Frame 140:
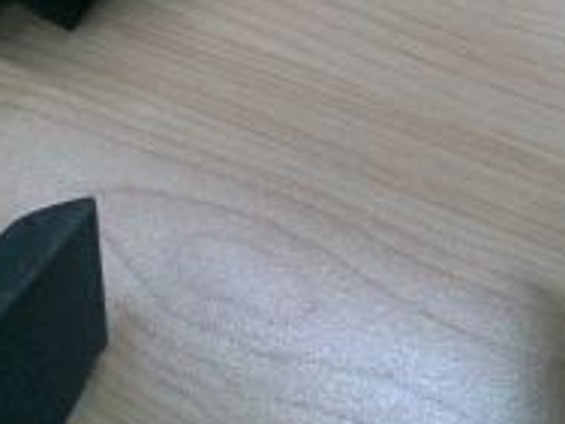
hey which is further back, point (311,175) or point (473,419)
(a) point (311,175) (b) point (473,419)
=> (a) point (311,175)
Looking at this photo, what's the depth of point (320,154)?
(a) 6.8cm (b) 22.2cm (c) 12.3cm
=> (c) 12.3cm
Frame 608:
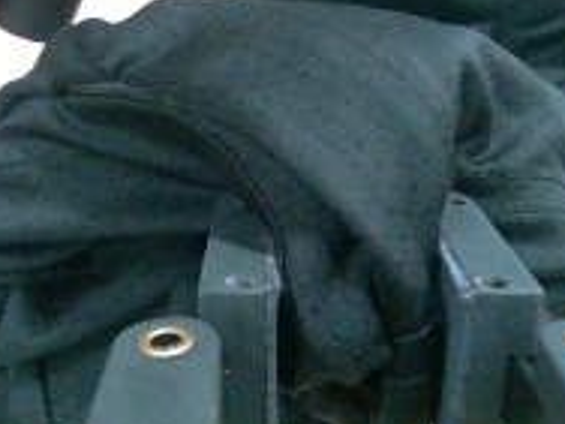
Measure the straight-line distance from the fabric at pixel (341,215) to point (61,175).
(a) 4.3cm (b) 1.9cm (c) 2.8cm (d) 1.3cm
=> (a) 4.3cm
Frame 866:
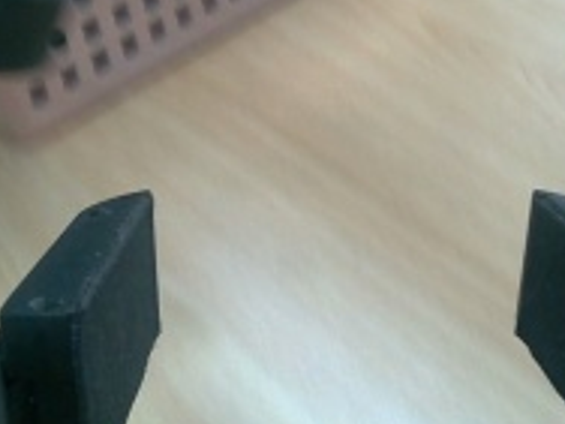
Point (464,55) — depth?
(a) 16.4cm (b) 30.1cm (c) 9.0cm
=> (b) 30.1cm
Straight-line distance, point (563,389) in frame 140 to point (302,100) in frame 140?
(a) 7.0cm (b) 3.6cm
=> (a) 7.0cm
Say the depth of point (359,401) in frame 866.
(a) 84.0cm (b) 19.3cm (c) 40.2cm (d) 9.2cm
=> (b) 19.3cm
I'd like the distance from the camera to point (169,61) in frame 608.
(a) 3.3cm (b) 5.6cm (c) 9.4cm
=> (c) 9.4cm
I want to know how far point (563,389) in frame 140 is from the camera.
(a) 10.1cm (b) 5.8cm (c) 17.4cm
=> (a) 10.1cm
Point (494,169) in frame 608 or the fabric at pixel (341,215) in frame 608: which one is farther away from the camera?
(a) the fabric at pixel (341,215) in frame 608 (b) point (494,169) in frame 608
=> (b) point (494,169) in frame 608
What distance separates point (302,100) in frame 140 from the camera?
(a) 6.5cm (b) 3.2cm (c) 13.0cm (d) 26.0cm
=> (c) 13.0cm
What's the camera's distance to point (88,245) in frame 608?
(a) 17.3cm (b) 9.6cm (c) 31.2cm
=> (b) 9.6cm
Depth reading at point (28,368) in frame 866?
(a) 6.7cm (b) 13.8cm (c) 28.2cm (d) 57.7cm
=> (a) 6.7cm
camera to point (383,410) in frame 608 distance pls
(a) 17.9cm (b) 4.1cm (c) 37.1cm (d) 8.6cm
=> (d) 8.6cm
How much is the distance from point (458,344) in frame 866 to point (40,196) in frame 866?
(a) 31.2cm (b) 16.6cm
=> (b) 16.6cm
